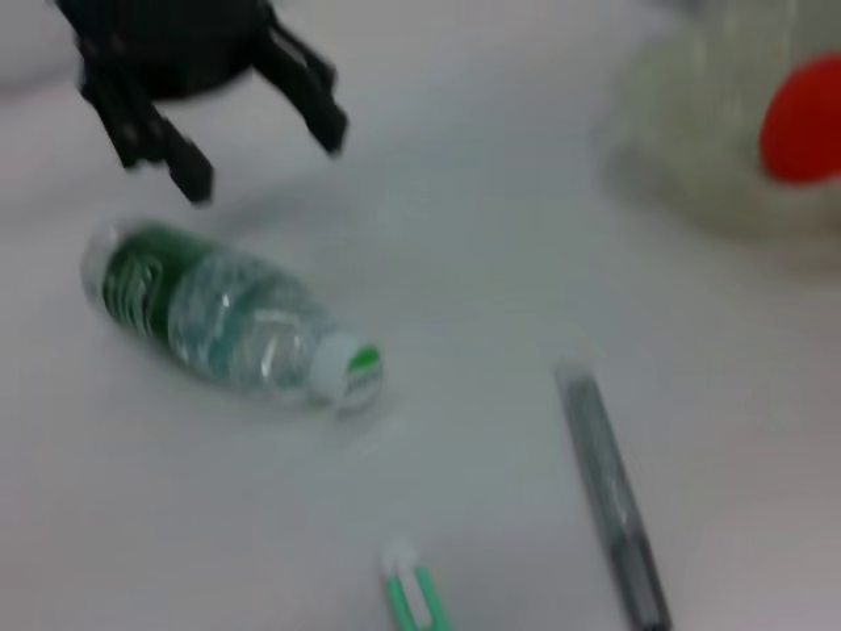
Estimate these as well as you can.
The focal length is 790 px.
How wide is the bottle, for grasping purposes (cm)?
Answer: approx. 5.9 centimetres
From this photo, how wide is the white cap at (346, 373) (cm)?
Answer: approx. 3.3 centimetres
Straight-line distance, the bottle at (243, 322) to the white cap at (346, 373) (cm)?
Answer: approx. 5.6 centimetres
distance camera the bottle
Answer in cm.
Answer: approx. 35.6 centimetres
